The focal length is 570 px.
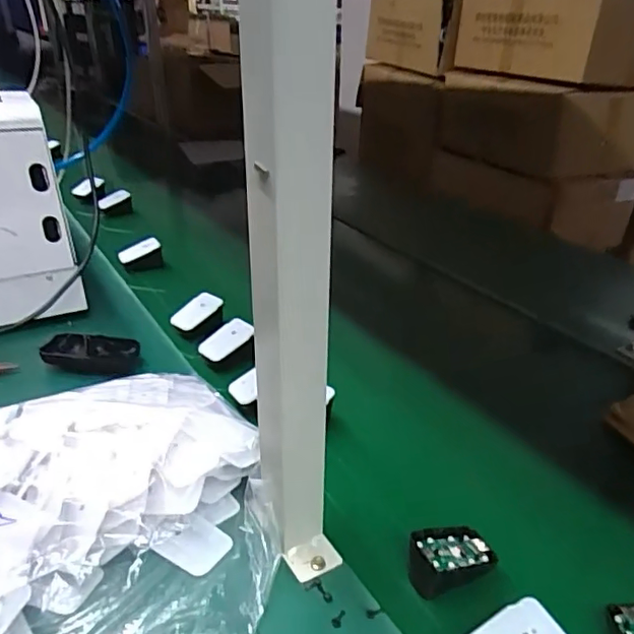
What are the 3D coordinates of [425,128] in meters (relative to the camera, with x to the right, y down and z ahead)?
(0.373, -0.639, 1.975)

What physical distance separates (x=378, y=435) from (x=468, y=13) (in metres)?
1.503

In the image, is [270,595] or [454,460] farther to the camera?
[454,460]

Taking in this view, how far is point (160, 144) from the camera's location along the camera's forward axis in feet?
6.331

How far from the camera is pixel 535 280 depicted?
1.496 metres

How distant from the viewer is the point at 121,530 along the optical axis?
436mm

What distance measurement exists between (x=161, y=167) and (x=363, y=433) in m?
1.587

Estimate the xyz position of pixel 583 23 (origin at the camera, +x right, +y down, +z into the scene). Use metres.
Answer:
(0.638, -0.696, 1.377)

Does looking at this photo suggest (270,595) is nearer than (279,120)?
Yes

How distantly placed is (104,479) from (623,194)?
5.255 feet

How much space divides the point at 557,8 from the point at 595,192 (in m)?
0.478

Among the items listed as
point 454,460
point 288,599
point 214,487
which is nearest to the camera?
point 288,599

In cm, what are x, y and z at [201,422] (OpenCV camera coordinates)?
(-10.0, 9.3, 49.9)

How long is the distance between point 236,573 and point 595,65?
5.127 ft

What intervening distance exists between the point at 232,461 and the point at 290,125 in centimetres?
92.5

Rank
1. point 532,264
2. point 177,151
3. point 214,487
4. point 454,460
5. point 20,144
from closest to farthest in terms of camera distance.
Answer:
point 214,487
point 454,460
point 20,144
point 532,264
point 177,151

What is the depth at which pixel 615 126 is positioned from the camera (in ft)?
4.934

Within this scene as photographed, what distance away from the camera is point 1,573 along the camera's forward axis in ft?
1.305

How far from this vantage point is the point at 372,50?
80.87 inches

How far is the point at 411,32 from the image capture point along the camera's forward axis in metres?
1.857

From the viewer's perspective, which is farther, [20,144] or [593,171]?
[593,171]

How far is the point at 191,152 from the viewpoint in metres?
1.883

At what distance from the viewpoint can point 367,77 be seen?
2.099 meters
